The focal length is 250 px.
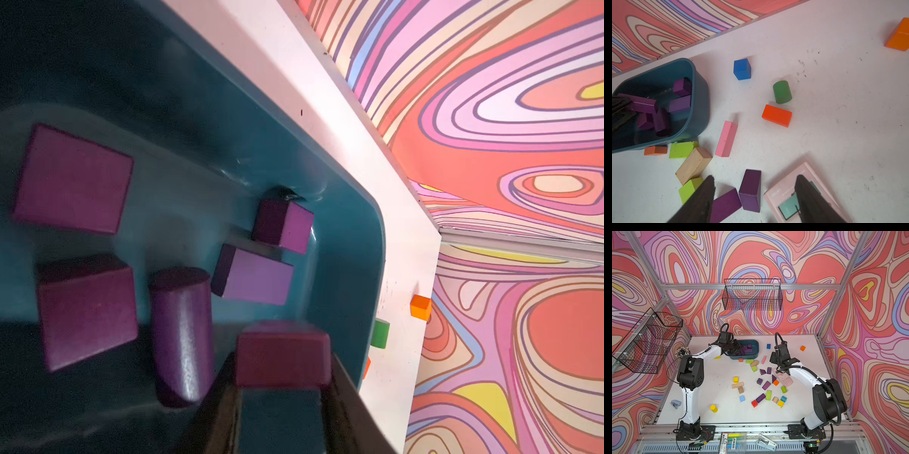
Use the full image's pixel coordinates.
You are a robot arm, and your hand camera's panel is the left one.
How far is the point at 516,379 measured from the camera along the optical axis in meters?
0.570

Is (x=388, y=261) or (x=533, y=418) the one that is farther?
(x=533, y=418)

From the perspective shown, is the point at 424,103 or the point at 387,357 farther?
the point at 387,357

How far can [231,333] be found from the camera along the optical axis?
0.173m

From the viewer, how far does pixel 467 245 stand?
683mm

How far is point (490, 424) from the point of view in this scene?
57.3 cm

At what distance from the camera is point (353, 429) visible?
2.47 inches

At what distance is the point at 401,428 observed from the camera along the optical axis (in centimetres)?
55.5

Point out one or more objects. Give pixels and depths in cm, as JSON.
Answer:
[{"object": "storage bin", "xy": [347, 235], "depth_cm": 21.8}]

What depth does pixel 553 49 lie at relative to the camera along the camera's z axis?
0.226m

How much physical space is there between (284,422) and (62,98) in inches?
8.14

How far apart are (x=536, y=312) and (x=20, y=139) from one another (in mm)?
799

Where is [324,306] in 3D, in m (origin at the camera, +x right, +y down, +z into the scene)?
(0.018, 0.063, 0.223)

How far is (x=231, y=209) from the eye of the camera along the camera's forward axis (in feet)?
0.529

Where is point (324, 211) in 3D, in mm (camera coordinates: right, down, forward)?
(16, -12, 206)

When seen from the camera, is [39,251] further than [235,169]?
No

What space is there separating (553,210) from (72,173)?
648mm

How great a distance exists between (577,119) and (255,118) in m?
0.361
